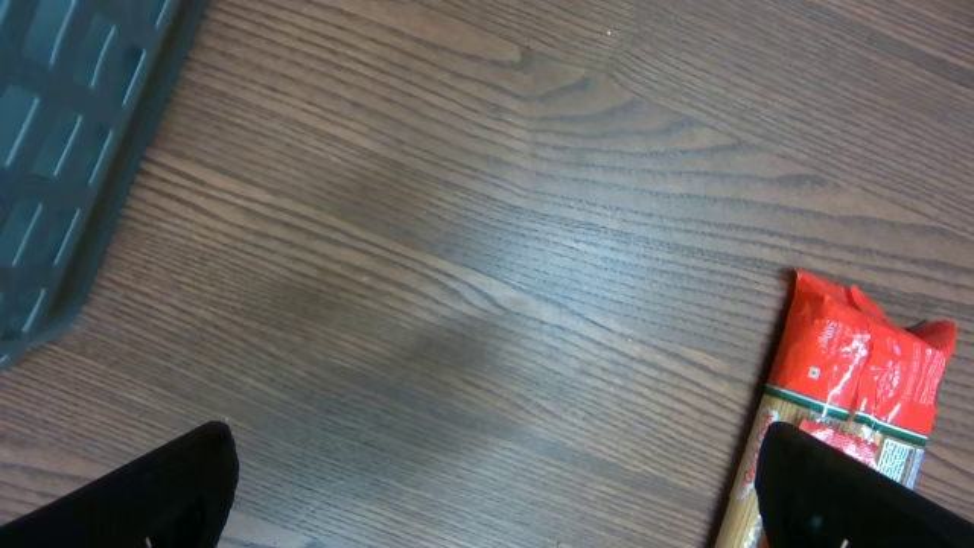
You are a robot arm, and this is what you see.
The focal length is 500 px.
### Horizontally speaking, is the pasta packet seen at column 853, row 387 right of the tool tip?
Yes.

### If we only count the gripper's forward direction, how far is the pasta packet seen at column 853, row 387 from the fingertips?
12.8 centimetres.

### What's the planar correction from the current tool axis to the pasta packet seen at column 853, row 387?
18.6 centimetres right and 8.8 centimetres down.

